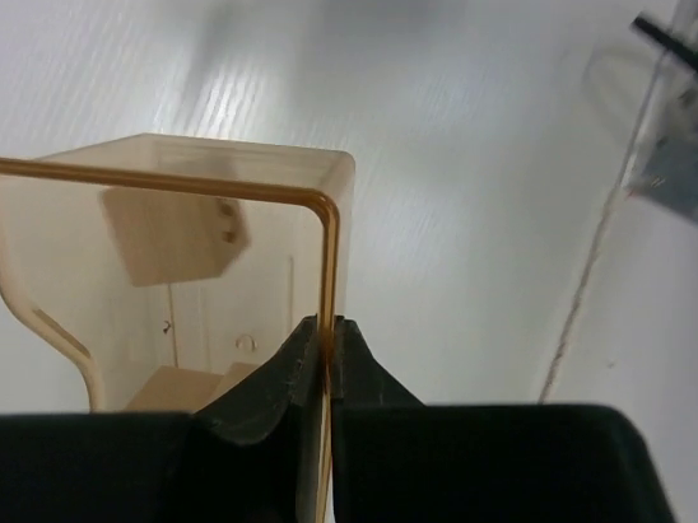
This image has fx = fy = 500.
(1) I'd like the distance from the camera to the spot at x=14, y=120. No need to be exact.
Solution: 24cm, roughly.
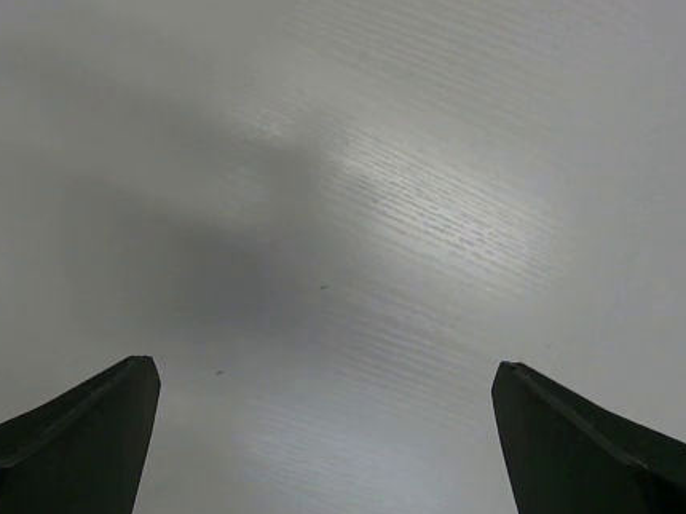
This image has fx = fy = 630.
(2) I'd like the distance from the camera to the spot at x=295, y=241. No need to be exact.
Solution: 30cm, roughly.
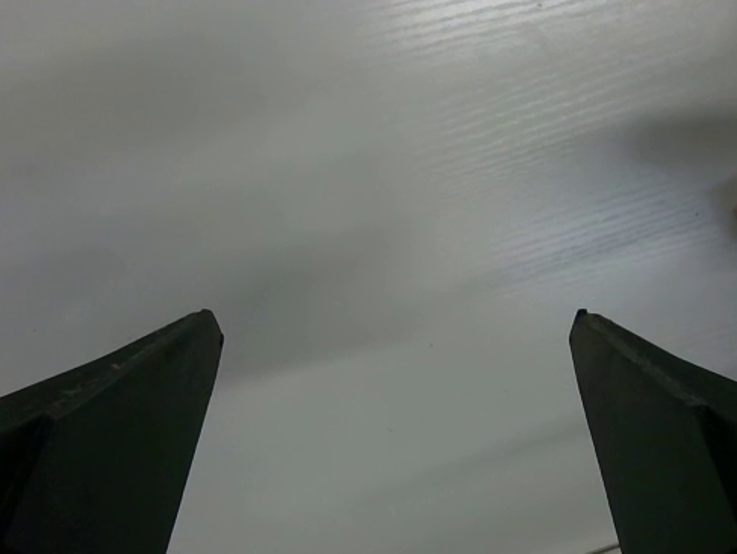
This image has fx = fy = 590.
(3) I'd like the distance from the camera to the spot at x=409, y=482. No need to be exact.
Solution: 33cm, roughly.
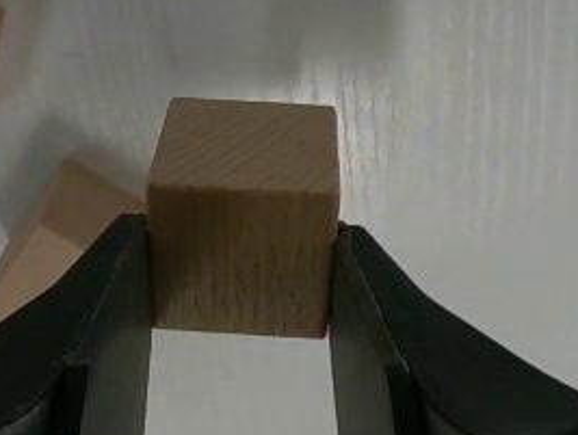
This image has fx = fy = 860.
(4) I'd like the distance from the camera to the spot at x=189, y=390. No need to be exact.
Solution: 24cm, roughly.
